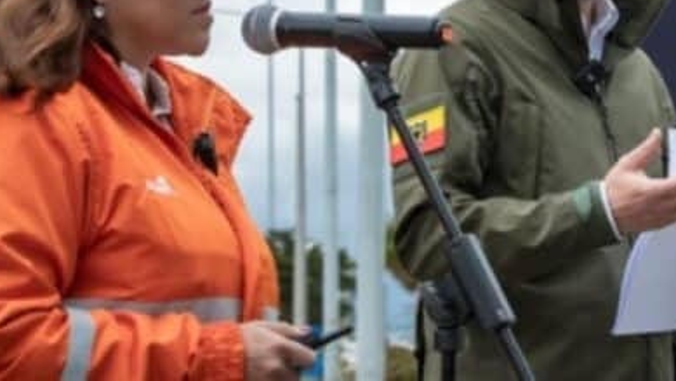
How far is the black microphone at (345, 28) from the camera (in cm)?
325.2
